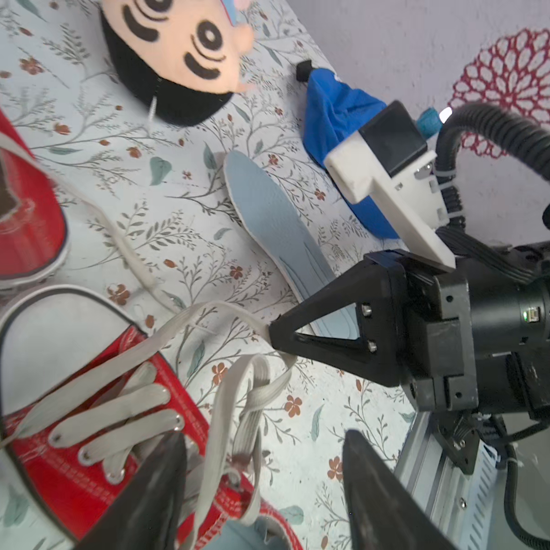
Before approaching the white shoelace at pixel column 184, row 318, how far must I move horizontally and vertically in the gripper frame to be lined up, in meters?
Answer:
0.060 meters left, 0.036 meters down
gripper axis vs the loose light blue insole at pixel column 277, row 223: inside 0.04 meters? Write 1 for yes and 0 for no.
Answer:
1
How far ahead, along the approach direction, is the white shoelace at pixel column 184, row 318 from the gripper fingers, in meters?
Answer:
roughly 0.116 meters
